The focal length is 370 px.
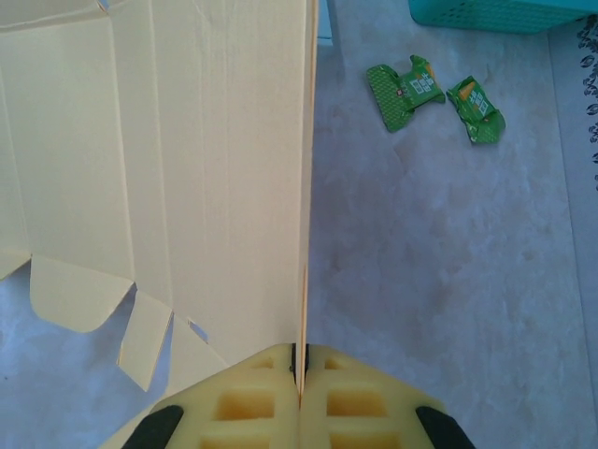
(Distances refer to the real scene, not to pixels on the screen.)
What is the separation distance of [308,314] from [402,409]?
28.8cm

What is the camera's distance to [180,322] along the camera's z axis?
18.3 cm

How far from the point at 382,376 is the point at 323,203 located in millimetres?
290

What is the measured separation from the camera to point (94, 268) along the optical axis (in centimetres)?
22.1

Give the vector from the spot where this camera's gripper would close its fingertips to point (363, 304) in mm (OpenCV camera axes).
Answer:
(64, 40, 272)

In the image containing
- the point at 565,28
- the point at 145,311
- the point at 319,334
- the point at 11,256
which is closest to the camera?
the point at 145,311

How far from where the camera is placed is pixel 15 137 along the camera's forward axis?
0.691ft

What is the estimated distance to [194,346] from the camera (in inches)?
6.93

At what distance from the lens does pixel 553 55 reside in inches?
18.90

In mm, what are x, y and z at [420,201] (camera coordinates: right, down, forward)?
(132, -29, 397)

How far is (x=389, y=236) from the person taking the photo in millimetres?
381

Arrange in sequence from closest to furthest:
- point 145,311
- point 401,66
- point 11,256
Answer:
point 145,311, point 11,256, point 401,66

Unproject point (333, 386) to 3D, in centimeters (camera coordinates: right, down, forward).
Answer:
(0.7, 3.0, 7.0)

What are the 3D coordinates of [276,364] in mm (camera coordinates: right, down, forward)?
(-5, 30, 81)

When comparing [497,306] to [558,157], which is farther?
[558,157]

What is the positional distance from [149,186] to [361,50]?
0.30 metres

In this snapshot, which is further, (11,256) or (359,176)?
(359,176)

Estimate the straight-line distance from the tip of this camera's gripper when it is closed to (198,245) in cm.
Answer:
8.6

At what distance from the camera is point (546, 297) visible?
44.9cm

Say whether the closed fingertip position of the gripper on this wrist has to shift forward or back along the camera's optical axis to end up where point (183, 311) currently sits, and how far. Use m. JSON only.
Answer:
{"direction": "forward", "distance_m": 0.086}

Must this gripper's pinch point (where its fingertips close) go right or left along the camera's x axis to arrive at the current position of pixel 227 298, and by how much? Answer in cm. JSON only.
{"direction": "left", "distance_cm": 3.0}

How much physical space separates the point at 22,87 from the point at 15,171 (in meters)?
0.05

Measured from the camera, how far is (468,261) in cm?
41.3

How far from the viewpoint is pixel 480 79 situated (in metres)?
0.44

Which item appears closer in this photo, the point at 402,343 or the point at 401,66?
the point at 402,343

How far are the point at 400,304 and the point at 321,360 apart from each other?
31.7 centimetres

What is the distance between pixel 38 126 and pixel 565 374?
0.59 metres
